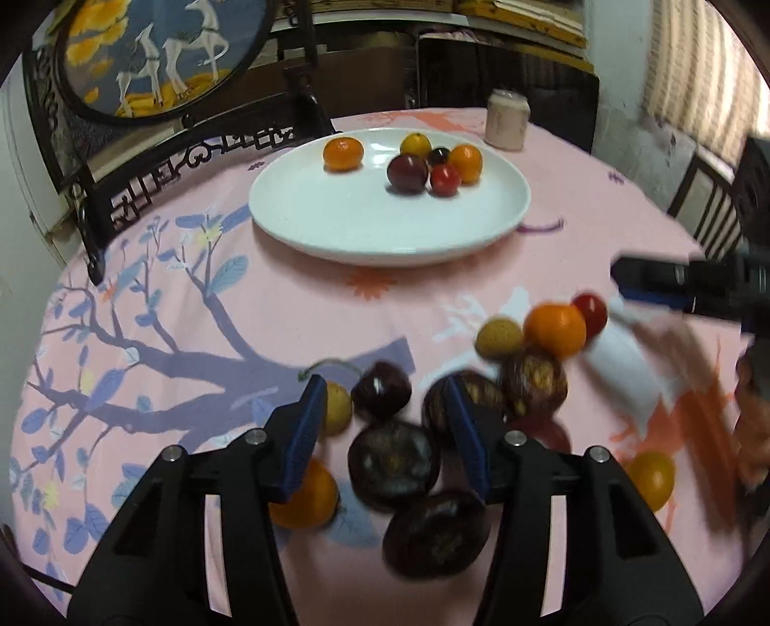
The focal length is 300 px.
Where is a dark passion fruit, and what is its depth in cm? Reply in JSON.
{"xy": [393, 465], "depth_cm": 10.7}
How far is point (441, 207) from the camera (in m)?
0.254
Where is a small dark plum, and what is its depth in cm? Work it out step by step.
Location: (381, 396)
Edge pixels: (363, 373), (399, 412)
Apparent size = sqrt((399 - 363)**2 + (412 - 373)**2) = 53 px
True size ~ 2.4 cm
Distance from the camera = focal length * true size / apparent size = 300 * 2.4 / 53 = 13.6 cm
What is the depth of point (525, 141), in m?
0.415
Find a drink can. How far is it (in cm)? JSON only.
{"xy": [508, 121], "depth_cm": 34.2}
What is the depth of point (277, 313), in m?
0.185
